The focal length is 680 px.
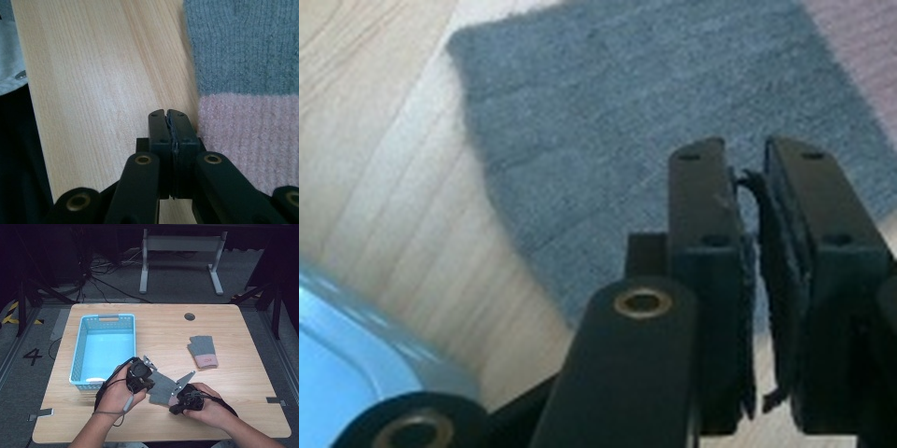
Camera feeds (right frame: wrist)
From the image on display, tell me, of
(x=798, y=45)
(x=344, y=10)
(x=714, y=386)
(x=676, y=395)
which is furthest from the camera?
(x=344, y=10)

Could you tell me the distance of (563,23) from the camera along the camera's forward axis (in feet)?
0.663

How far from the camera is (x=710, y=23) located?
0.634ft

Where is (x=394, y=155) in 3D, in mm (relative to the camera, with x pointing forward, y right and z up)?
(203, -57, 20)

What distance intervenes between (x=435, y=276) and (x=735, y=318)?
0.127 meters

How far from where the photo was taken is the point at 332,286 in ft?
0.585

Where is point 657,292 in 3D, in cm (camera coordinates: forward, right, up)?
(7.9, 0.7, -0.8)

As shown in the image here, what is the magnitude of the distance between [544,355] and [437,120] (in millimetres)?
74

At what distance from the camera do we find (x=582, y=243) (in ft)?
0.611

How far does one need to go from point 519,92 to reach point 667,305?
132 millimetres

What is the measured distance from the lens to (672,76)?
192mm

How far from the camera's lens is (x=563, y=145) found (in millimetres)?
192

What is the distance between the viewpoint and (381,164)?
0.664 ft

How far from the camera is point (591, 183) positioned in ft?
0.621

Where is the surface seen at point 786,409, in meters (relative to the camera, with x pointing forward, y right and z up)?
(0.181, 0.051, -0.051)

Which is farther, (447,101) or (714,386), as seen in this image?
(447,101)

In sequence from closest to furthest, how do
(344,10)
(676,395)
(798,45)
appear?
(676,395), (798,45), (344,10)

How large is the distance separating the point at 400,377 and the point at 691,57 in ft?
0.405

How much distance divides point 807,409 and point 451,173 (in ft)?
0.460

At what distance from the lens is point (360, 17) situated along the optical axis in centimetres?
21.2

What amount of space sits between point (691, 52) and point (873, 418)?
0.452ft

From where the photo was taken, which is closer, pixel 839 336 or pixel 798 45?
pixel 839 336

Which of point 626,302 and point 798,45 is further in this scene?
point 798,45
